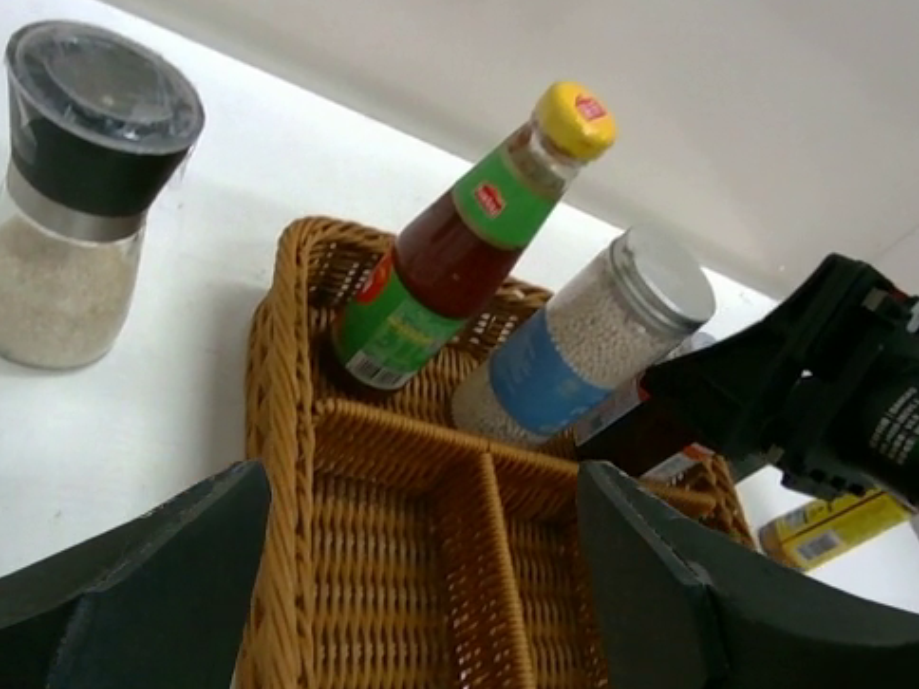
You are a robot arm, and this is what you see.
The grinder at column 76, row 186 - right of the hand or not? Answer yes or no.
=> No.
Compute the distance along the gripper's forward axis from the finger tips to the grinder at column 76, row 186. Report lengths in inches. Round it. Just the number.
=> 5
